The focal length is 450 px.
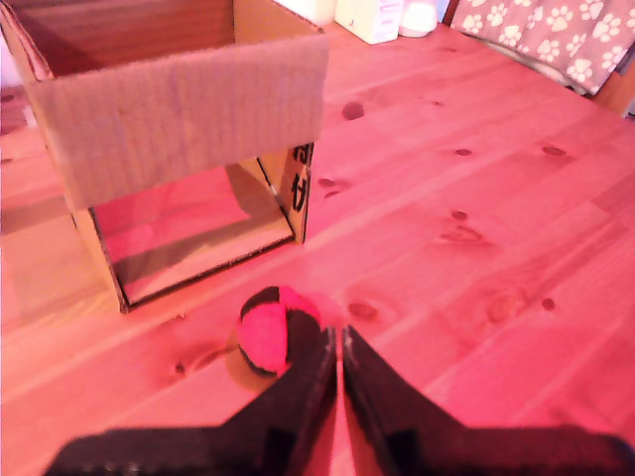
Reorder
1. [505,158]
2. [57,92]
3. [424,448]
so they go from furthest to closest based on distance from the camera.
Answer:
[505,158], [57,92], [424,448]

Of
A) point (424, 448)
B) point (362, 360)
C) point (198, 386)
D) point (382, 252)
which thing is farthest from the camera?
point (382, 252)

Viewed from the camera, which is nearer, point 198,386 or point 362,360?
point 362,360

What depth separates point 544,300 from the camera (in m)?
0.34

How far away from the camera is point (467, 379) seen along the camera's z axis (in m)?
0.29

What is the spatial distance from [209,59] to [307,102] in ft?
0.24

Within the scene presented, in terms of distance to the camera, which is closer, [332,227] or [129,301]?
[129,301]

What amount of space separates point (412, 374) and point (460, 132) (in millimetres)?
284

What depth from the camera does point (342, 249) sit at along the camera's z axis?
13.70 inches

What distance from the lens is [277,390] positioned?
91 millimetres

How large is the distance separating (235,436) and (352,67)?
531mm

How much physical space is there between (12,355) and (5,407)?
3.1cm

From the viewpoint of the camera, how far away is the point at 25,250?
314 mm

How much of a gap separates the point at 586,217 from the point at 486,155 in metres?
0.11

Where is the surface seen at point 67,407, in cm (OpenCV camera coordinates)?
(-14.1, 9.3, 25.2)

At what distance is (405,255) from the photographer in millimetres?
352

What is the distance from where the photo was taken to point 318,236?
1.160 feet

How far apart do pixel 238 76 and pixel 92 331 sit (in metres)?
0.18

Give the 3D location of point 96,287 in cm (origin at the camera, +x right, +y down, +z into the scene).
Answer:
(-15.0, 3.0, 30.2)

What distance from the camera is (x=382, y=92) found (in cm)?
50.3

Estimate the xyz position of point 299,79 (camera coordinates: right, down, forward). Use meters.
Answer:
(-0.013, -0.097, 0.269)

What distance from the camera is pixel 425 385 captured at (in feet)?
0.94

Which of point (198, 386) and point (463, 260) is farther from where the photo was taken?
point (463, 260)
